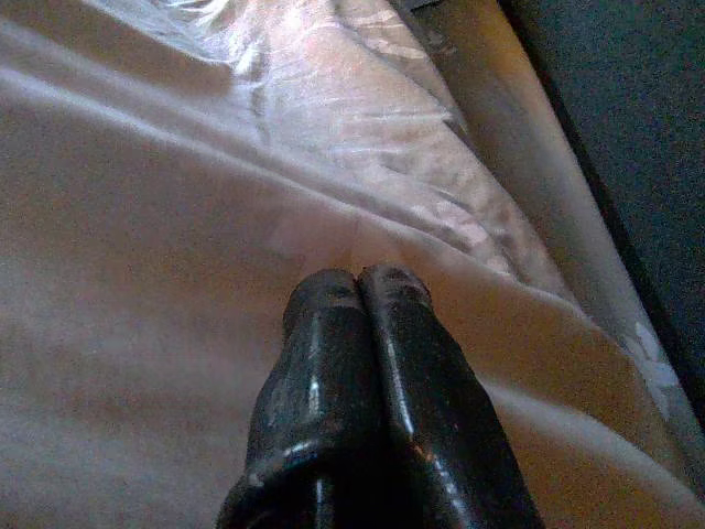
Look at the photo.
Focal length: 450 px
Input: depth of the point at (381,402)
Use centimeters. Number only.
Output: 6.0
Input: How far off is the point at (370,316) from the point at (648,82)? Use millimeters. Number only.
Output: 308
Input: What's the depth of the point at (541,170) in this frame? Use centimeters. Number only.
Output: 39.6
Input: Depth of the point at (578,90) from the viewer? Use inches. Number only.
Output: 15.1
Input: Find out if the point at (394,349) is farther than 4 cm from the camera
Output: yes
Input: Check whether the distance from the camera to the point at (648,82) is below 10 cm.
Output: no
